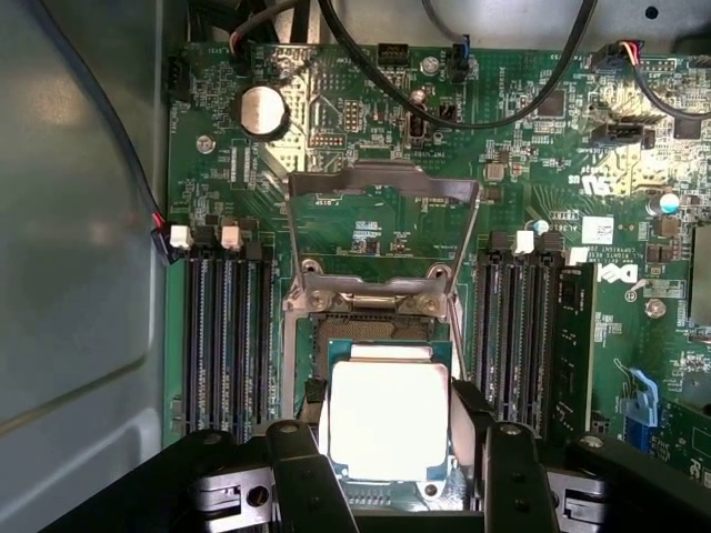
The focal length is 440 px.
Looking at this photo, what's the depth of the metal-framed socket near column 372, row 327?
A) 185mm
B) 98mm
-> A
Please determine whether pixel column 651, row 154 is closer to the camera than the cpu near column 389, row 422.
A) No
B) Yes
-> A
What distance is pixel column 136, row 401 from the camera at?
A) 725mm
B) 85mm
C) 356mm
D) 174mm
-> D
